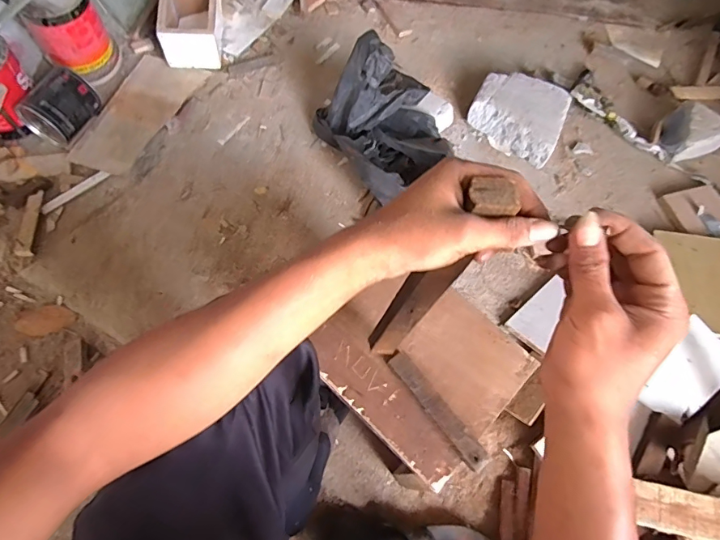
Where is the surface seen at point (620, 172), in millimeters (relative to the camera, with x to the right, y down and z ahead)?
(581, -218, 1046)

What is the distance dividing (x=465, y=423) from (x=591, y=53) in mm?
1086

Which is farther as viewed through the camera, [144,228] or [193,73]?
[193,73]

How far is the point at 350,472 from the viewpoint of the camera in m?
0.752

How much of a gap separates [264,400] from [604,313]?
25.0cm

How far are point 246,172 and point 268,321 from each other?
72.3 centimetres

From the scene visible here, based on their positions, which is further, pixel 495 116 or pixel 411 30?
pixel 411 30

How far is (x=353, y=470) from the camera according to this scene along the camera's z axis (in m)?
0.752

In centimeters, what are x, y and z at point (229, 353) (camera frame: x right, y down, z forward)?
(-8.8, 5.6, 30.0)

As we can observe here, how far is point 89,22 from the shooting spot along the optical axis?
95.9cm

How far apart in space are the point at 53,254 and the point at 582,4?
4.687ft

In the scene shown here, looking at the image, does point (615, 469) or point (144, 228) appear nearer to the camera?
point (615, 469)

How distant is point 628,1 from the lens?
4.167 feet

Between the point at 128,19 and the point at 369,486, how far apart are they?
1.187 m

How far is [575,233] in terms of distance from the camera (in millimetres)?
299

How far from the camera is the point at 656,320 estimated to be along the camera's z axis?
280mm

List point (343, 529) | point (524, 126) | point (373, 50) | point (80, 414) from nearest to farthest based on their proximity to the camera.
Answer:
1. point (80, 414)
2. point (343, 529)
3. point (373, 50)
4. point (524, 126)

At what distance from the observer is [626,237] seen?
0.296 m

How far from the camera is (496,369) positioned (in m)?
0.609

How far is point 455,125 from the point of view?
106.6cm

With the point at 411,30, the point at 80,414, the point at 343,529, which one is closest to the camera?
the point at 80,414

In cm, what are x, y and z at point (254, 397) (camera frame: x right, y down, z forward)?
(-8.3, 10.1, 35.0)

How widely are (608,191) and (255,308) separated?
0.985 meters
